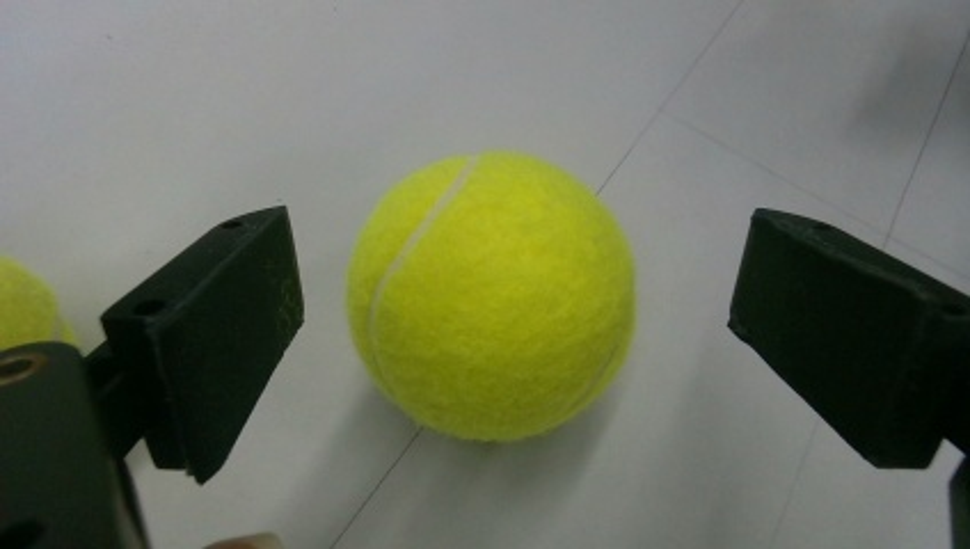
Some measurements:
Query: What does the fuzzy yellow-green tennis ball @ (490, 275) measure across?
Result: About 2.3 inches.
Query: How far into the scene is the fuzzy yellow-green tennis ball @ (490, 275), counting from the camera?
Result: About 3.4 inches.
